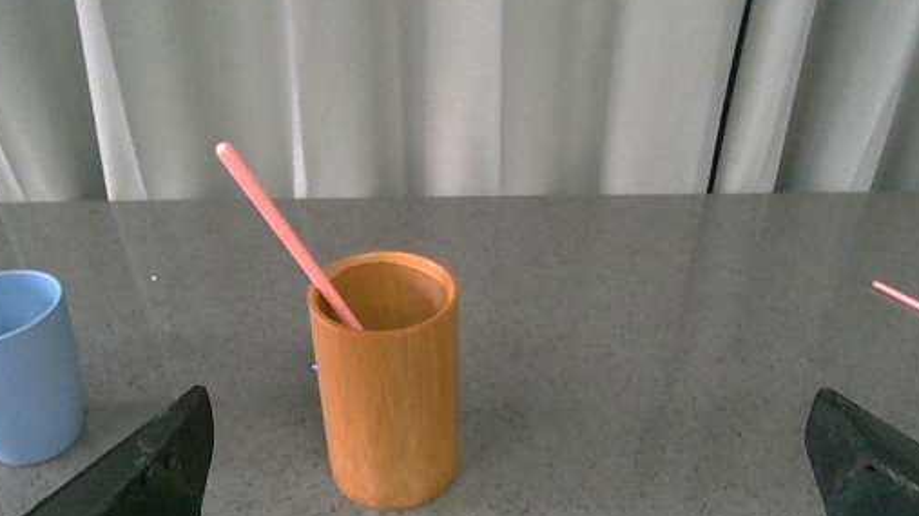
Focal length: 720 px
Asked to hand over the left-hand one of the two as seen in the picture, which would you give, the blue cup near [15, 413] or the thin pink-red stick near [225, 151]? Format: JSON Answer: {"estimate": "the blue cup"}
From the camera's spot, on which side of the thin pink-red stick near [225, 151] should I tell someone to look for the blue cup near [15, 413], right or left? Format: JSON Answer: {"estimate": "left"}
